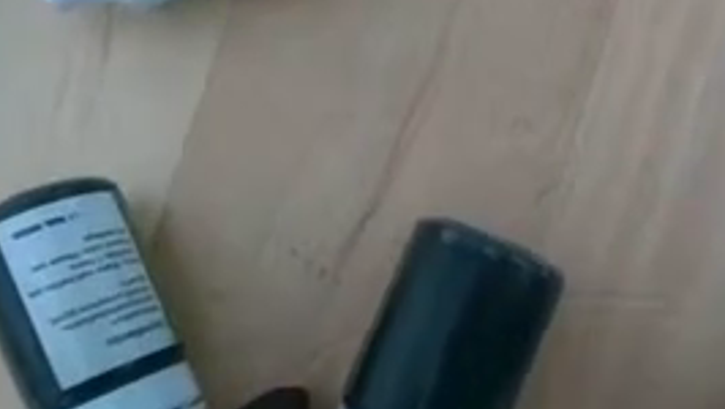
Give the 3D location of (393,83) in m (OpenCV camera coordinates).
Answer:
(0.004, -0.015, 0.109)

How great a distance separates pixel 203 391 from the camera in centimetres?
11.1

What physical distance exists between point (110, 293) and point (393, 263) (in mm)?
33

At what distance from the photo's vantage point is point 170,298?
11.1 cm

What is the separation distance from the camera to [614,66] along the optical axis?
0.347 feet

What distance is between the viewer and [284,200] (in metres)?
0.110

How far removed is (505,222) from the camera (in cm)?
10.6

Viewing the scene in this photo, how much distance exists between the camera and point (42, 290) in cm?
9.8

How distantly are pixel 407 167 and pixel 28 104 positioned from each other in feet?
0.156

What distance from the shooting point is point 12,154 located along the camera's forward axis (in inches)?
4.50

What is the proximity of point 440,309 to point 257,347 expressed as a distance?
0.028 meters

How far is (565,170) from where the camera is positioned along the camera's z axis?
106mm

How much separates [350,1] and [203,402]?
0.169 ft

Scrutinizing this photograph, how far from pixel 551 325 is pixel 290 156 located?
3.8 cm

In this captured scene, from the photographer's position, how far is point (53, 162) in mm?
114

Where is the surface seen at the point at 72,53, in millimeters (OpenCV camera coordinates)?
(-35, -18, 114)

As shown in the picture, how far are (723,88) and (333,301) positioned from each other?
0.054 m

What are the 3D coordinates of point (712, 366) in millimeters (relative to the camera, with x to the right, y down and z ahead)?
(42, 20, 102)
